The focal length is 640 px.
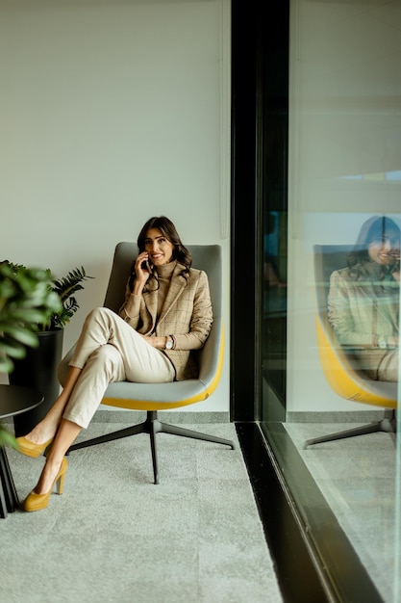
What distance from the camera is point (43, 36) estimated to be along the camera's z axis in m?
3.34

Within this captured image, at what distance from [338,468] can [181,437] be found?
1.51m

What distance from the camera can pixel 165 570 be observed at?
1827 millimetres

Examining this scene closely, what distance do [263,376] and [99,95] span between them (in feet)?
5.62

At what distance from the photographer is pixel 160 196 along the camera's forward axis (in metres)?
3.42

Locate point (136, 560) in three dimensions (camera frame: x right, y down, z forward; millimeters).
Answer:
(-191, 767, 1895)

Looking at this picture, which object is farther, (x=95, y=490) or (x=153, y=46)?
(x=153, y=46)

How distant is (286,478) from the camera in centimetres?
253

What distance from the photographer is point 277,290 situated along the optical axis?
294cm

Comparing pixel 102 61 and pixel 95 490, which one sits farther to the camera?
pixel 102 61

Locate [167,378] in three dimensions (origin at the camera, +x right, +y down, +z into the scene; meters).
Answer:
(-0.14, 0.33, 2.76)

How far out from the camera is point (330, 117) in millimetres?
1877

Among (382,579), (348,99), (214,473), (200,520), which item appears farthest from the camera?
(214,473)

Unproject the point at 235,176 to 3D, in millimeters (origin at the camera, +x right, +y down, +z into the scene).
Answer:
(183, -660, 3379)

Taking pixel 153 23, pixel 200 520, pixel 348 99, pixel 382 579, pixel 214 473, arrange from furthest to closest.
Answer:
pixel 153 23, pixel 214 473, pixel 200 520, pixel 348 99, pixel 382 579

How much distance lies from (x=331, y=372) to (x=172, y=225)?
1434 millimetres

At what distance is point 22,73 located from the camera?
3363mm

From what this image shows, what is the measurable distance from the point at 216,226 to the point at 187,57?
0.90m

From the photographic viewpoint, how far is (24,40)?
3344 mm

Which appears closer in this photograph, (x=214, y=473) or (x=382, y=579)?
(x=382, y=579)

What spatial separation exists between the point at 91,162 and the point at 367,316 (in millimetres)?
2302

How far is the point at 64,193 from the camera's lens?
342 cm

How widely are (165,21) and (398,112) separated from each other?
2.44 meters
